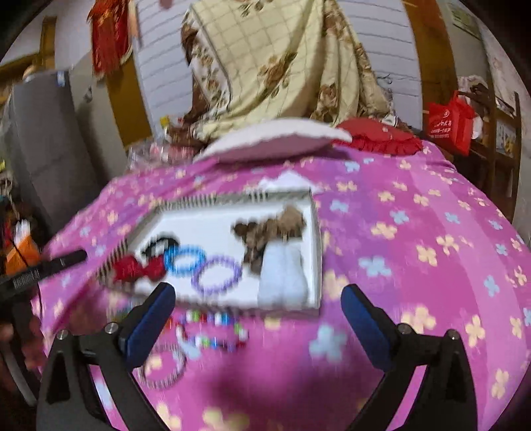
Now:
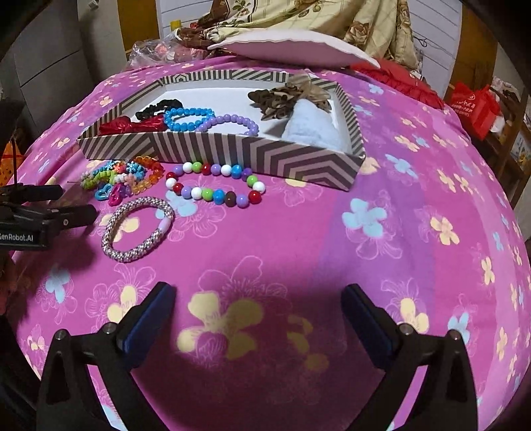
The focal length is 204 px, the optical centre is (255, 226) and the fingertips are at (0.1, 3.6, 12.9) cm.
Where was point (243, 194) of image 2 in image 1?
[232, 343]
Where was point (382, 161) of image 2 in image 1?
[354, 272]
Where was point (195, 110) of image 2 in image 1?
[189, 247]
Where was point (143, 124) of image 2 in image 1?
[148, 268]
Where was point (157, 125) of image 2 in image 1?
[160, 269]
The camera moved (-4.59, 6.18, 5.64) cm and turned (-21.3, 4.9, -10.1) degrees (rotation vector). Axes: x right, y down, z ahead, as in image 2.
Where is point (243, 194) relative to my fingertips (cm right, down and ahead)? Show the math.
Same point in image 1: (232, 343)
Lens distortion: too large to triangulate
Depth by eye ≈ 15.9 cm
Right of the camera = (x - centre x) × depth / focal length = (243 - 255) × 15.9 / 204 = -0.9 cm
Down from the camera = (y - centre y) × depth / focal length = (194 - 226) × 15.9 / 204 = -2.5 cm
From the fingertips = (right, down, depth) - fingertips = (-0.9, -2.5, 15.9) - (0.1, 3.6, 12.9) = (-1.0, -6.1, 3.0) cm
Would closing now pinch that exact spot? no
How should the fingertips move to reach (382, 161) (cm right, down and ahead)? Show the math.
Same point in image 1: (354, 272)
Lens distortion: too large to triangulate
Depth by eye ≈ 19.0 cm
Right of the camera ≈ 14.4 cm
Down from the camera ≈ -7.4 cm
From the fingertips = (right, down, depth) - fingertips = (14.4, -7.4, 19.0) - (0.1, 3.6, 12.9) = (14.3, -11.0, 6.1) cm
Would closing now pinch that exact spot? no
